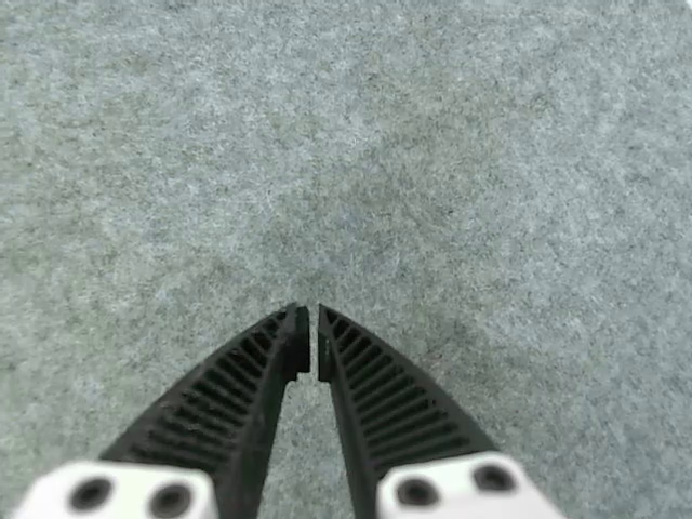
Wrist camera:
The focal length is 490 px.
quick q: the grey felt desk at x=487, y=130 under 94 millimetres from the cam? No
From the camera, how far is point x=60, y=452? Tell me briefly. It's about 163 millimetres away.
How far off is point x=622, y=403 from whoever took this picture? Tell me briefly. Roughly 188 millimetres from the viewpoint.
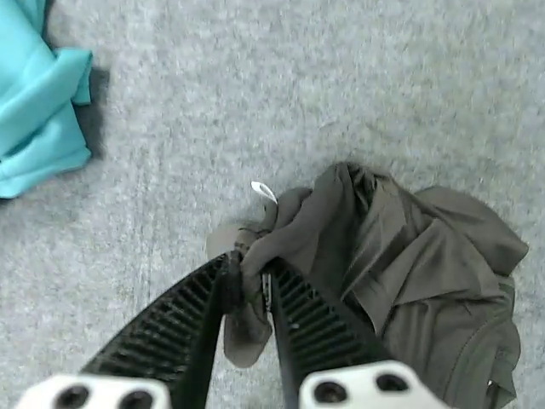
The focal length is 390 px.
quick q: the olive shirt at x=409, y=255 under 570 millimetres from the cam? Yes
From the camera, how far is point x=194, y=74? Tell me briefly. It's about 289 millimetres away.
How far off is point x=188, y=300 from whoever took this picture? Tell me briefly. Roughly 105 millimetres from the viewpoint.
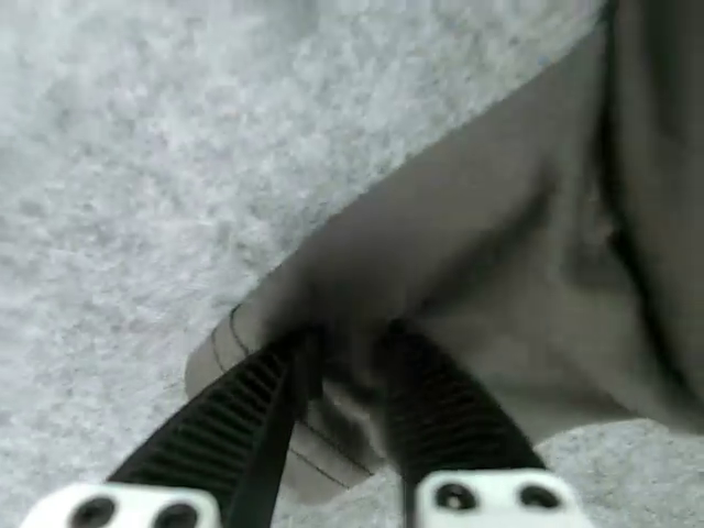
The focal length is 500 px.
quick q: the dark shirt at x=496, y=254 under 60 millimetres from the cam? No
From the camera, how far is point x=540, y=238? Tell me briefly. It's about 100 millimetres away.
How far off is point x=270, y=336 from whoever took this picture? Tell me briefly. Roughly 117 millimetres from the viewpoint.
